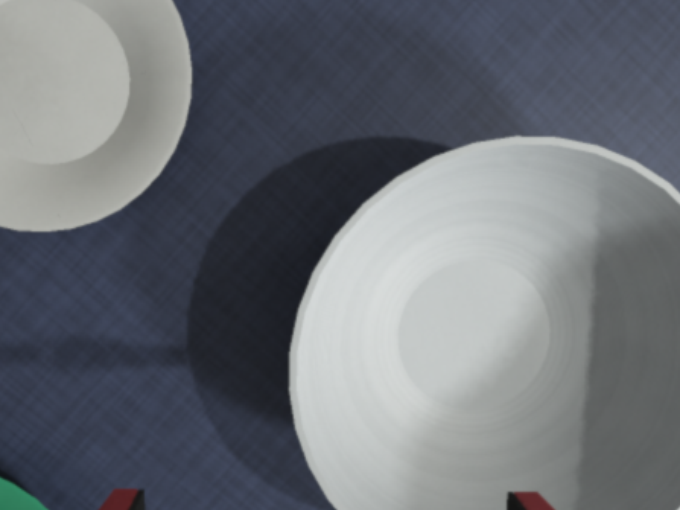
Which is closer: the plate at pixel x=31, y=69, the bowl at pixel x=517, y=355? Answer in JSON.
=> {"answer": "plate"}
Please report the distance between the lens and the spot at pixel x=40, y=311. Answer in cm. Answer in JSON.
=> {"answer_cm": 27.8}
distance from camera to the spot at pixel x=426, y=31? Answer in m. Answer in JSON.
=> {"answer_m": 0.284}
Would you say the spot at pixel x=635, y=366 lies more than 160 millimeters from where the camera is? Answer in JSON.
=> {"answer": true}
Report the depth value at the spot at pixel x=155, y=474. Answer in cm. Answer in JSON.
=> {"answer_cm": 29.5}
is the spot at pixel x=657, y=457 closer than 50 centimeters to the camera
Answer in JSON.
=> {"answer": true}
